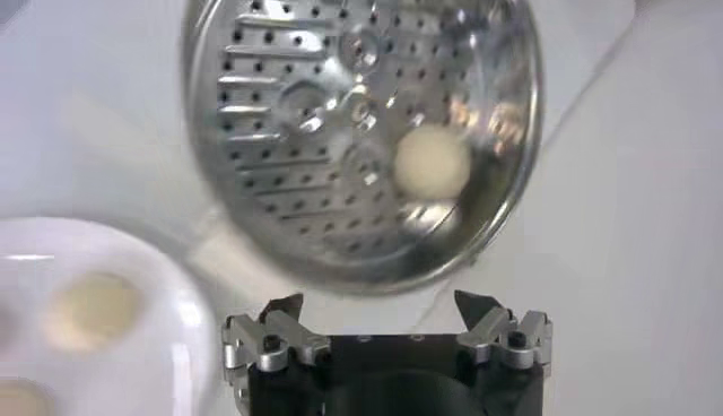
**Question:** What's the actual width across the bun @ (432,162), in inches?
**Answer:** Close to 2.7 inches.

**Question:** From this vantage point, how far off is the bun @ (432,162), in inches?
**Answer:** 13.3 inches from the camera.

